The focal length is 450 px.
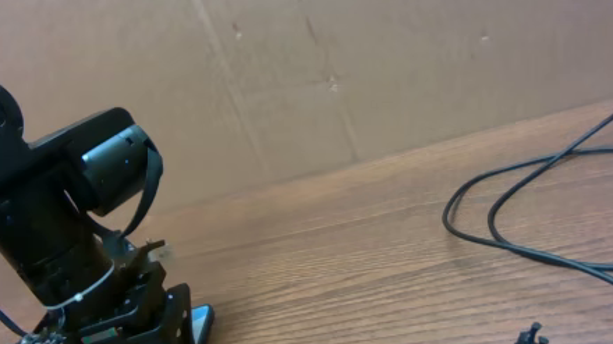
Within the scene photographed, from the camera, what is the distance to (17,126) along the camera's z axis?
0.905 ft

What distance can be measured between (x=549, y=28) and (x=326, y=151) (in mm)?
306

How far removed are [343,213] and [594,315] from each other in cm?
28.5

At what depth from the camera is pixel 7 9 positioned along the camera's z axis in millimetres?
692

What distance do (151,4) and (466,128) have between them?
1.502 feet

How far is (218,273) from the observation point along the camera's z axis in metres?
0.52

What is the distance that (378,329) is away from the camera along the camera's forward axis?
35.0 centimetres

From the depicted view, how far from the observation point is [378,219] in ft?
1.63

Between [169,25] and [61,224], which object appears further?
[169,25]

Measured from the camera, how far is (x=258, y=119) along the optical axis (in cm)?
66.2

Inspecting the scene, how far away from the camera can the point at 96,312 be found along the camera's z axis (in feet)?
1.03

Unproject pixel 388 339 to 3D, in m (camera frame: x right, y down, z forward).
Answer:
(0.062, 0.127, 0.338)

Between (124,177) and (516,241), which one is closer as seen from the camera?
(124,177)

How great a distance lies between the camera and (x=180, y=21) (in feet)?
2.06

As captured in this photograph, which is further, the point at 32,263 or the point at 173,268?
the point at 173,268

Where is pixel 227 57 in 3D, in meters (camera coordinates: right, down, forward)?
(-0.110, -0.159, 0.634)

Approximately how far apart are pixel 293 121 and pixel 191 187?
220mm

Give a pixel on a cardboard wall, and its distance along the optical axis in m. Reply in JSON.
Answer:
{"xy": [333, 43], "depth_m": 0.589}
